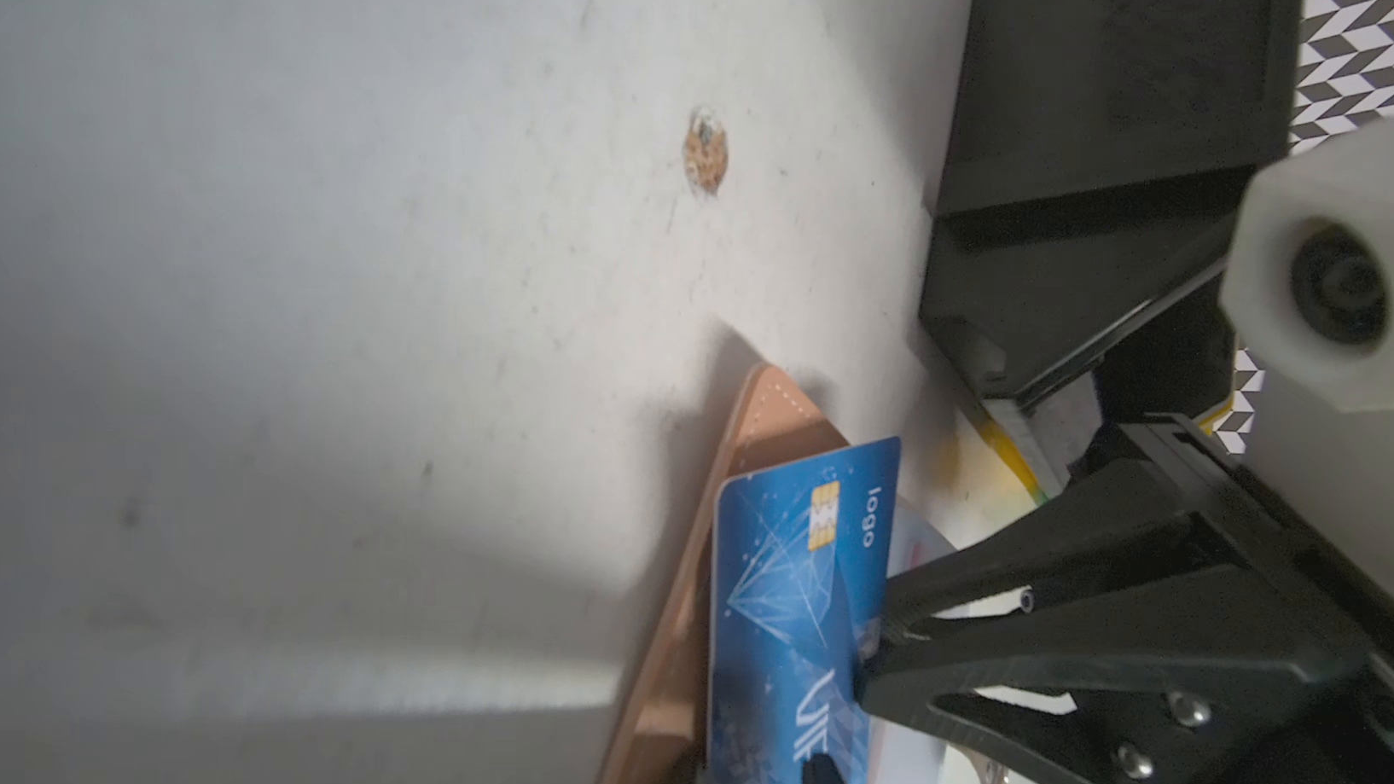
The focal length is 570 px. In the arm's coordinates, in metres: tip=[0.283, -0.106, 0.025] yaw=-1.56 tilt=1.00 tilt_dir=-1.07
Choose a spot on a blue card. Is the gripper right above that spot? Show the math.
Blue card: pixel (792, 606)
Where the gripper would land: (710, 758)
Offset right in the image ≈ 0.018 m
Offset up in the image ≈ 0.021 m
Image right, in the arm's axes = (cos(yaw), sin(yaw)) = (cos(-1.56), sin(-1.56)) = (0.011, -1.000)
Image up, in the arm's axes = (-sin(yaw), cos(yaw)) = (1.000, 0.011)
Move = offset right × image right + offset up × image up = 0.018 × (0.011, -1.000) + 0.021 × (1.000, 0.011) = (0.021, -0.018) m
New position = tip + move = (0.283, -0.106) + (0.021, -0.018) = (0.304, -0.124) m
Length of the move = √(0.021² + (-0.018)²) = 0.028 m
Lined up (within 0.02 m)? 0.028 ≥ 0.02, so no
